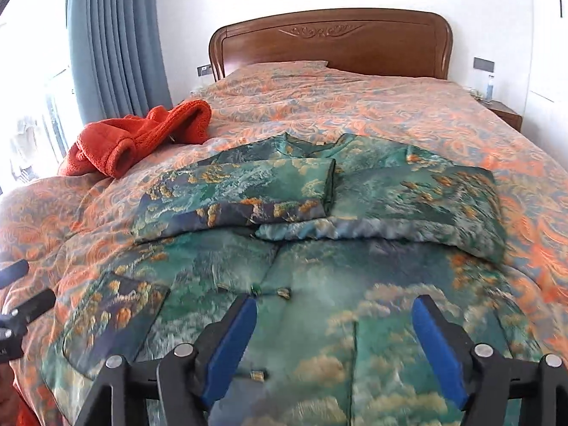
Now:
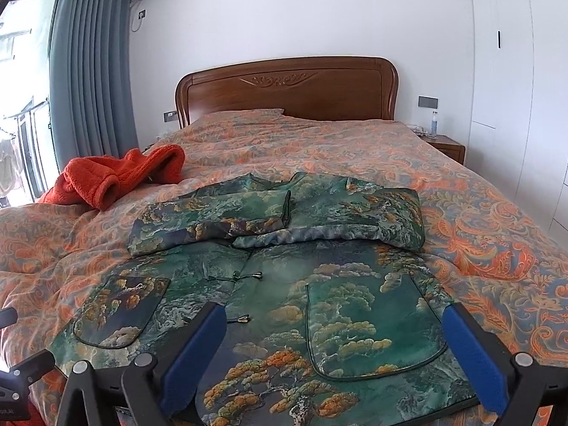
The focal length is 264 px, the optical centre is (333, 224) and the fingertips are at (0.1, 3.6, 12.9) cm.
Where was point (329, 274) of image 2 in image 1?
[388, 303]
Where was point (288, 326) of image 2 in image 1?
[323, 391]
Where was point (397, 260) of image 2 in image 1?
[477, 281]
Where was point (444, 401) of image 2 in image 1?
out of view
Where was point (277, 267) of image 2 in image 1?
[313, 284]
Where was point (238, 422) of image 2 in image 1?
out of view
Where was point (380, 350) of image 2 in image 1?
out of view
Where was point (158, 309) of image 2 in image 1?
[151, 335]
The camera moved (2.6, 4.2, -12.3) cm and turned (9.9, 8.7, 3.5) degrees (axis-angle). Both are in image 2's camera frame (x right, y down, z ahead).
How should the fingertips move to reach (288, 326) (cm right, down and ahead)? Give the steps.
Same point in image 1: (323, 391)
Lens distortion: too large to triangulate
Depth ~ 26.0 cm
Right of the camera ~ -4.8 cm
Down from the camera ~ 10.8 cm
Offset = (right, down, depth) - fingertips = (-4.8, 10.8, 26.0) - (0.1, 3.6, 12.9) = (-4.9, 7.2, 13.1) cm
Would closing now pinch that exact spot? no
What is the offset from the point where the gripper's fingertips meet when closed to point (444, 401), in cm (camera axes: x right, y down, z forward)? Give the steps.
Same point in image 1: out of view, so can't triangulate
Depth ~ 16.5 cm
Right of the camera ~ 9.0 cm
Down from the camera ~ 14.5 cm
Offset = (right, down, depth) - fingertips = (9.0, 14.5, 16.5) - (0.1, 3.6, 12.9) = (8.9, 10.9, 3.6) cm
Would closing now pinch that exact spot? no
